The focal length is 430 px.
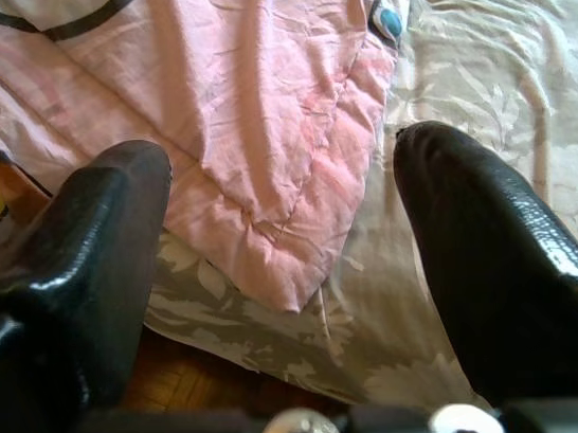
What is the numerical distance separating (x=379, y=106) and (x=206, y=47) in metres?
0.162

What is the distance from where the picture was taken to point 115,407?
0.235ft

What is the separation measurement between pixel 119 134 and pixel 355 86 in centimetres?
21.2

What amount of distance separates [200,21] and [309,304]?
25.2 cm

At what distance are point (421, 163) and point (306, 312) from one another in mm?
273

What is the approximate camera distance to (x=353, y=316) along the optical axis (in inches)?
13.48

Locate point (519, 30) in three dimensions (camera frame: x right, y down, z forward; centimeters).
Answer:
(26.1, -21.2, 48.0)

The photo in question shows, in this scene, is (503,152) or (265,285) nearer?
(265,285)

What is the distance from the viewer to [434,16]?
1.574 feet

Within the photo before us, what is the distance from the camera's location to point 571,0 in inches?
20.36

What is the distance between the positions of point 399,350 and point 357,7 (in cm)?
32.8

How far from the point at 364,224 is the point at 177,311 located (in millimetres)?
206

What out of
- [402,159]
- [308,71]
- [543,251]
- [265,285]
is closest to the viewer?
[543,251]

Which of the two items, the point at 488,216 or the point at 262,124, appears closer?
the point at 488,216

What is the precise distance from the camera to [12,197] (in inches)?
12.30

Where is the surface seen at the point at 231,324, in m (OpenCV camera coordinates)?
(-0.056, 0.104, 0.406)

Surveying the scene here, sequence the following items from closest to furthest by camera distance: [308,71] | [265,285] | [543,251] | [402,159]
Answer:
[543,251] < [402,159] < [265,285] < [308,71]

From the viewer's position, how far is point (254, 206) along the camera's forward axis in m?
0.329

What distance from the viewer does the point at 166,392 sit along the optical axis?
0.703m

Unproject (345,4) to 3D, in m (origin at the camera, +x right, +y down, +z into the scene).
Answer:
(0.056, -0.212, 0.420)

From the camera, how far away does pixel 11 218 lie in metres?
0.325

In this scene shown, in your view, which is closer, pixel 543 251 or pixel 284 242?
pixel 543 251

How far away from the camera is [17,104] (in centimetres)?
31.6
